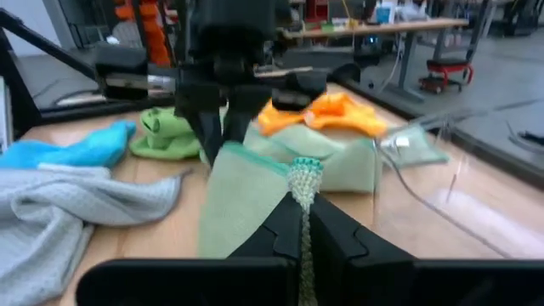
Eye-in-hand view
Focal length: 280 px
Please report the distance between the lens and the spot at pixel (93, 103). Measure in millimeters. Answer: 637mm
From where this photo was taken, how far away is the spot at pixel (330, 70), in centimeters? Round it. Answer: 77cm
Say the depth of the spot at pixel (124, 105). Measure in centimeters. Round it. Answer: 62cm
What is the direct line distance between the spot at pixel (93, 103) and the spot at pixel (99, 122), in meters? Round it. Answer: 0.09m
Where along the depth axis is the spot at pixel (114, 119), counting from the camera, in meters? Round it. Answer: 0.60m
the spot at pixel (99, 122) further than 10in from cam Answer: Yes
